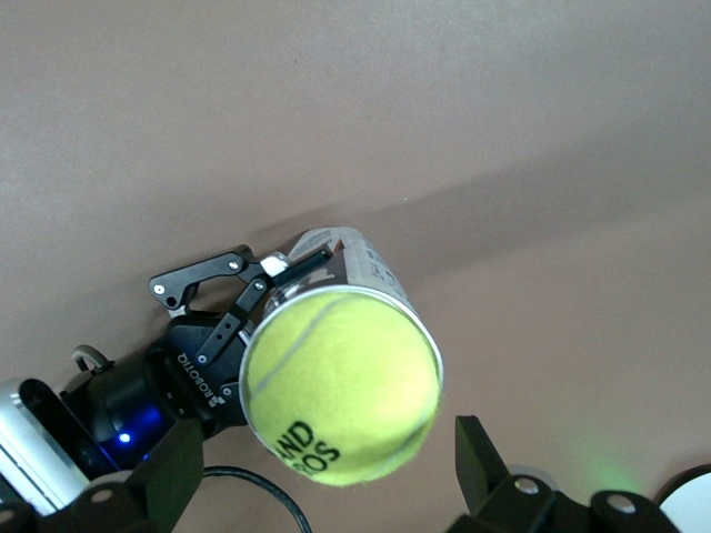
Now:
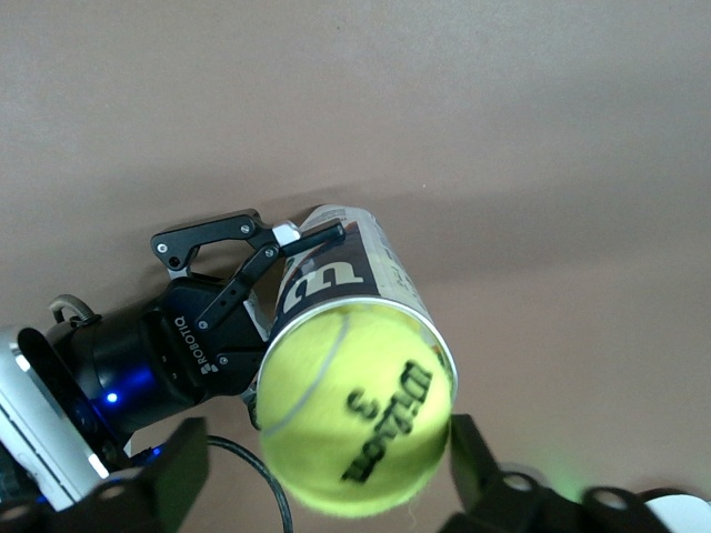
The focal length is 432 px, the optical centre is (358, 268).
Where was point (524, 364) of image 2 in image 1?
[537, 357]
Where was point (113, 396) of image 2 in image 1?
[126, 437]
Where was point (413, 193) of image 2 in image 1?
[398, 204]
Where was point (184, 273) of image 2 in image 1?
[183, 312]
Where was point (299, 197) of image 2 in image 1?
[287, 223]
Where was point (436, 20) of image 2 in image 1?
[393, 36]
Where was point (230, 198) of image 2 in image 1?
[222, 233]
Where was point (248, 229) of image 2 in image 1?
[236, 265]
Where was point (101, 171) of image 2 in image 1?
[99, 224]
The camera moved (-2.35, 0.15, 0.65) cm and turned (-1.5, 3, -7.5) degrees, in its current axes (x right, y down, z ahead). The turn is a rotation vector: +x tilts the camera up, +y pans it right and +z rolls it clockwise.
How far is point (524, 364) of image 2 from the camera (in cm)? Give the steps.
Match in image 1: (537, 357)
Lens distortion: small
Corrected for the turn = (537, 357) rotated by (1.5, -3, 7.5) degrees = (498, 364)
Disparity in x = 498 - 524 = -26 px
Pixels from centre = 498 - 358 = 140 px
Depth = (focal length * move right - pixels from centre * move ahead) / disparity = (432 * (-2.35) - 140 * 0.65) / (-26) = (-1015.2 - 91) / (-26) = -1106.2 / (-26) = 42.5 cm
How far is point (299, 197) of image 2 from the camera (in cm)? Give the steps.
Match in image 1: (287, 223)
Lens distortion: small
Corrected for the turn = (287, 223) rotated by (1.5, -3, 7.5) degrees = (271, 201)
Disparity in x = 271 - 299 = -28 px
Pixels from centre = 271 - 358 = -87 px
Depth = (focal length * move right - pixels from centre * move ahead) / disparity = (432 * (-2.35) - (-87) * 0.65) / (-28) = (-1015.2 - (-56.55)) / (-28) = -958.65 / (-28) = 34.2 cm
